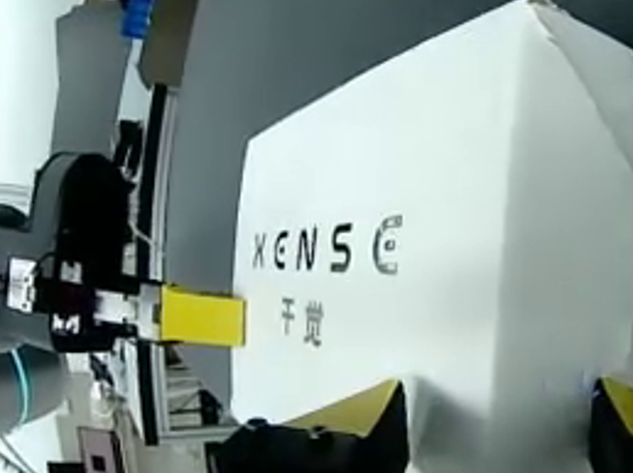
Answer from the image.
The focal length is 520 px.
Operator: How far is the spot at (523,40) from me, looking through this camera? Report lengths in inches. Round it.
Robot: From where the picture was taken, the spot at (523,40) is about 4 inches away.
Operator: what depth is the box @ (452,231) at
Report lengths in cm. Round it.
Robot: The distance between the lens and the box @ (452,231) is 11 centimeters.
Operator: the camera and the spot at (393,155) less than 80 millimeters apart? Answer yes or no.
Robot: No
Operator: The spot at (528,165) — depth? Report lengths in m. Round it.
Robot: Measured from the camera, the spot at (528,165) is 0.10 meters away.
